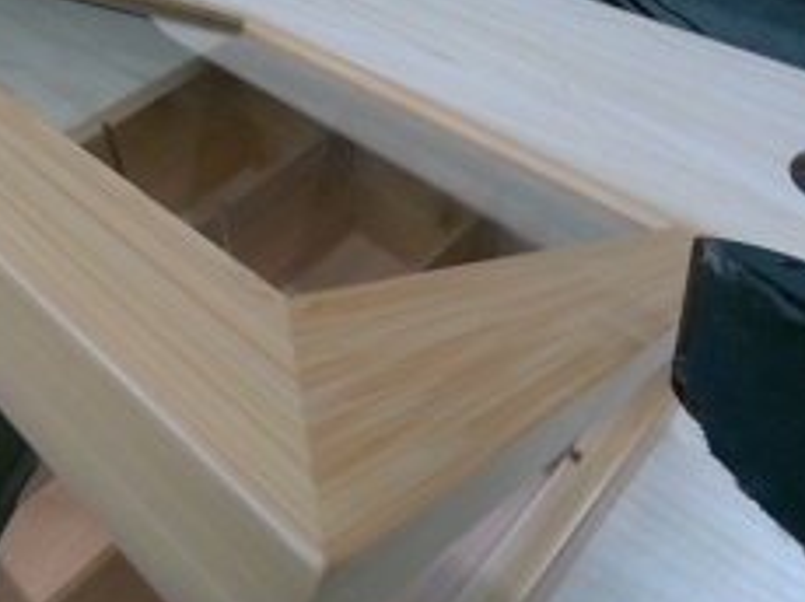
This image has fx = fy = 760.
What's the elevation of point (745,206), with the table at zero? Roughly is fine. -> 0 cm.
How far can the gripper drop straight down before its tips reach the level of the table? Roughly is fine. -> 18 cm.
